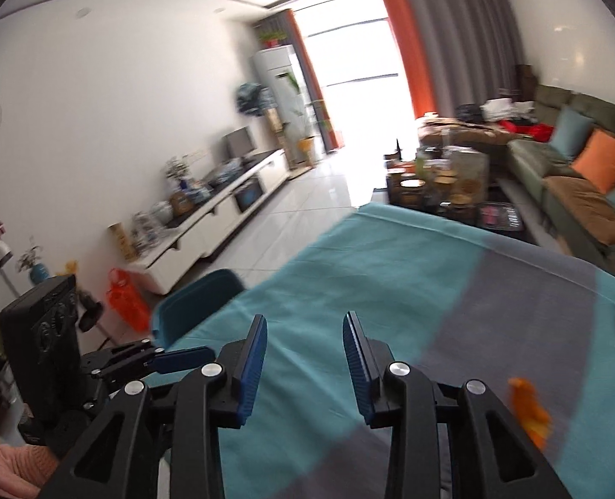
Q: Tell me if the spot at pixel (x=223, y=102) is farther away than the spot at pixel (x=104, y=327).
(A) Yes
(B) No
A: A
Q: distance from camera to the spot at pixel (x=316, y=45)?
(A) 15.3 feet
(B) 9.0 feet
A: B
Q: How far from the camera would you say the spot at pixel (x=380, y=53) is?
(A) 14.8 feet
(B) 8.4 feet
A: B
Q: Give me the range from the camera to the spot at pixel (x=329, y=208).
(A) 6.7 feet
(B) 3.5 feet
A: A
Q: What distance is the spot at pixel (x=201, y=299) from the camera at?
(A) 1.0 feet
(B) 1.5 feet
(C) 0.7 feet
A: B
